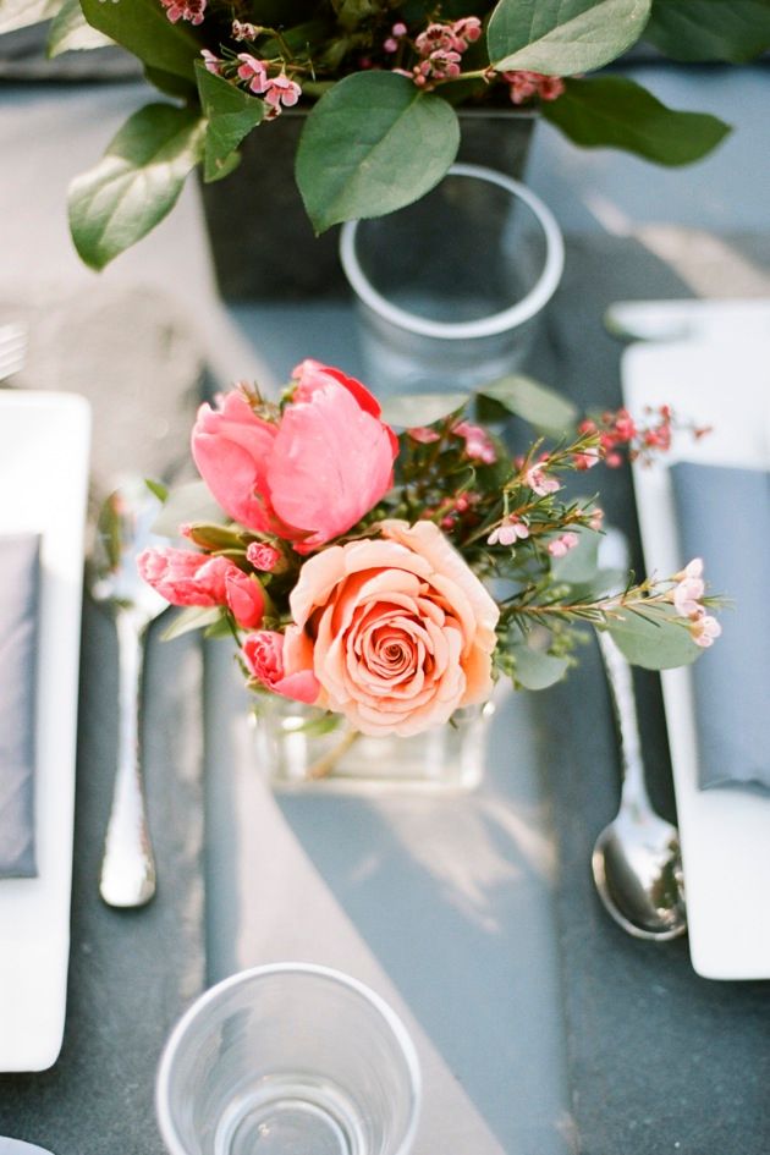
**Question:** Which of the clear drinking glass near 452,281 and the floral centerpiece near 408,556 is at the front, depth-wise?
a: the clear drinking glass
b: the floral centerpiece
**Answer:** b: the floral centerpiece

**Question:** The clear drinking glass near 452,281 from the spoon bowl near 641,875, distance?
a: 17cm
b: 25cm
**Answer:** b: 25cm

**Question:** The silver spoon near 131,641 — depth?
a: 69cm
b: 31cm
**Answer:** a: 69cm

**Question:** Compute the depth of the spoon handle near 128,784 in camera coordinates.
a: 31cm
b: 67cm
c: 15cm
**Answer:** b: 67cm

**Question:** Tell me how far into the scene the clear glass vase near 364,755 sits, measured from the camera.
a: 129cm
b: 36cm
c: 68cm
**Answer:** c: 68cm

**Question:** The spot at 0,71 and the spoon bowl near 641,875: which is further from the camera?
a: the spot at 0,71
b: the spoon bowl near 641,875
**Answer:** a: the spot at 0,71

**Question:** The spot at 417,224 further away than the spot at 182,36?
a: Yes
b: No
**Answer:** a: Yes

